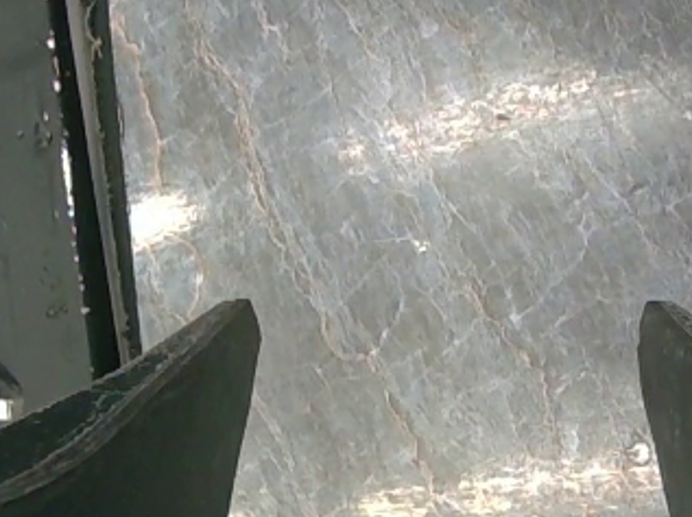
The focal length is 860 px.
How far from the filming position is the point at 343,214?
304mm

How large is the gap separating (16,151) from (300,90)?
0.141m

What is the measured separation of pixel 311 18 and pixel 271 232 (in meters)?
0.080

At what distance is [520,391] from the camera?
27.1 cm

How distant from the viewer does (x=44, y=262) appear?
371 millimetres

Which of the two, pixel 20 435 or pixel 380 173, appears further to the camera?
pixel 380 173

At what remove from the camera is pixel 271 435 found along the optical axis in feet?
1.038

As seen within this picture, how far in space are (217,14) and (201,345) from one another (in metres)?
0.235

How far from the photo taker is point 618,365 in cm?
25.5

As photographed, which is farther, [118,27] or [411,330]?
[118,27]

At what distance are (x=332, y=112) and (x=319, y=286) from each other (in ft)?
0.205

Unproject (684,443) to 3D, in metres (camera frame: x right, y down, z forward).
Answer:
(0.048, 0.027, 0.118)

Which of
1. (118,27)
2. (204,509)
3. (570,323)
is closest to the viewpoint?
(204,509)

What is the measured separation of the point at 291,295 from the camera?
313mm

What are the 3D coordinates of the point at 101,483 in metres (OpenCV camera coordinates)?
(-0.024, 0.022, 0.090)

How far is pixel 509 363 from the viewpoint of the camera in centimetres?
27.2

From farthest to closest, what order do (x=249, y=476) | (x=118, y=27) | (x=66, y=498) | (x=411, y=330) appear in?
(x=118, y=27) → (x=249, y=476) → (x=411, y=330) → (x=66, y=498)

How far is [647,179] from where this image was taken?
0.826 ft

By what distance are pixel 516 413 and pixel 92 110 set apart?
0.703 feet

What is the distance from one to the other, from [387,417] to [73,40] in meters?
0.210

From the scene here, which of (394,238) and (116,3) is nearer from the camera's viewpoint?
(394,238)

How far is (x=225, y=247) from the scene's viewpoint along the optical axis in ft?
1.077

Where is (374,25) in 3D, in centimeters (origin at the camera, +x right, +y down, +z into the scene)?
(1.0, -8.3, 30.0)
